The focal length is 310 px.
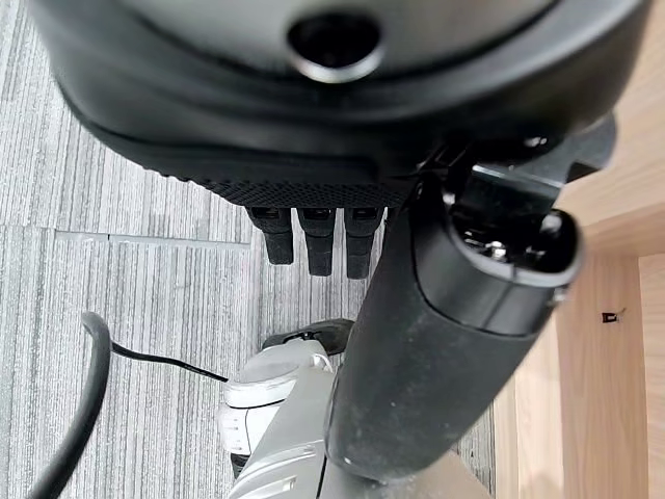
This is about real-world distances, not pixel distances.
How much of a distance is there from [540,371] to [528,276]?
74.7 cm

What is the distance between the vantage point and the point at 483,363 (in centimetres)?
6.3

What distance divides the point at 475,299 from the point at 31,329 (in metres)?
0.703

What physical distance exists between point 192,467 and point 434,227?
2.201 feet

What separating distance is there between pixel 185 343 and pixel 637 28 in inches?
25.19

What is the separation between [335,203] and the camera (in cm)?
9.1

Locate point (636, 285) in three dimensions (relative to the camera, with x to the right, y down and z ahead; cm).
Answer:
(65.9, 5.5, 71.6)

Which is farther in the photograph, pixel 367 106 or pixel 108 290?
pixel 108 290

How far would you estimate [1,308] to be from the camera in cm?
49.4

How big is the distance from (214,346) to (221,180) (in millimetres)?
574

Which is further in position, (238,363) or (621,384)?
(621,384)

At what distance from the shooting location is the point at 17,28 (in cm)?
53.2

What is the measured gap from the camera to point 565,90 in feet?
0.157

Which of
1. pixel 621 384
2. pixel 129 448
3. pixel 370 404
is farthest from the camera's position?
pixel 621 384

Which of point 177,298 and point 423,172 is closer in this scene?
point 423,172

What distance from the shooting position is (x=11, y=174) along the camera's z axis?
1.684 feet

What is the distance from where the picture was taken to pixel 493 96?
0.048 meters

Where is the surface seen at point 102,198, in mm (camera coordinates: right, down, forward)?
(-426, -110, 547)

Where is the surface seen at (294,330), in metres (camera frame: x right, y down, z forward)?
(-0.103, 0.133, 0.610)

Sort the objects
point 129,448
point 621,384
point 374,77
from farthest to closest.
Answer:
1. point 621,384
2. point 129,448
3. point 374,77

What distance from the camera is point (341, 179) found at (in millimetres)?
65

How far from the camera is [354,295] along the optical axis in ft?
2.118

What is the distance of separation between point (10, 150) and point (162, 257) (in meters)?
0.297
